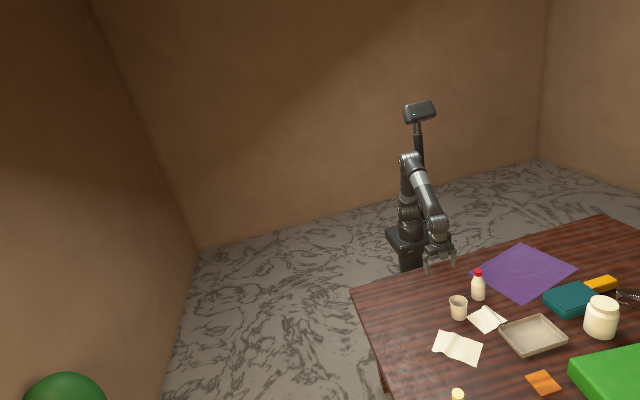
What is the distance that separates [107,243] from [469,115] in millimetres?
3936

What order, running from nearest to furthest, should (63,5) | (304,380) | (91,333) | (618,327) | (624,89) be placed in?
1. (618,327)
2. (91,333)
3. (304,380)
4. (63,5)
5. (624,89)

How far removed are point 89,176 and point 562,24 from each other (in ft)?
15.530

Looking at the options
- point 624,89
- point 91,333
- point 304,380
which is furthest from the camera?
point 624,89

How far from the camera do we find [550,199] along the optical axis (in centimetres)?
345.7

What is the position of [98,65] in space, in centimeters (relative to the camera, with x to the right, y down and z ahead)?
(-187.3, -113.7, 274.3)

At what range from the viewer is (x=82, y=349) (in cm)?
171.2

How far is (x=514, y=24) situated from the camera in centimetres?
362.1

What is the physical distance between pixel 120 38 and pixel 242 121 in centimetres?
129.5

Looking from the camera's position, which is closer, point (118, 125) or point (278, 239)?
point (118, 125)

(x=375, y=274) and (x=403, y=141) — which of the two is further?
(x=403, y=141)

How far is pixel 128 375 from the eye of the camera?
2.026m

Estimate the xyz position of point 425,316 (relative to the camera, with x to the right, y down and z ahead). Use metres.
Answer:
(0.491, 0.542, 1.510)

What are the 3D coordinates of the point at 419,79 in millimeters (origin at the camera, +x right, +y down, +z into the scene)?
(1124, -1362, 3667)

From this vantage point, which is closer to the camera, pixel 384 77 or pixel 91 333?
pixel 91 333

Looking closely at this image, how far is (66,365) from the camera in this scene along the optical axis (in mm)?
1583

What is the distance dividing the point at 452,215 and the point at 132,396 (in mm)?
3225

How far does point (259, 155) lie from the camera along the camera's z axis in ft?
12.039

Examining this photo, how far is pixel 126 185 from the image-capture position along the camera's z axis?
8.719 ft

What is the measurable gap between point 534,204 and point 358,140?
200.3 cm

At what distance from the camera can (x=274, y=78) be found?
3377 millimetres

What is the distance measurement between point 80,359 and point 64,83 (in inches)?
69.45

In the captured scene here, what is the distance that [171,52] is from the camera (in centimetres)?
311.3
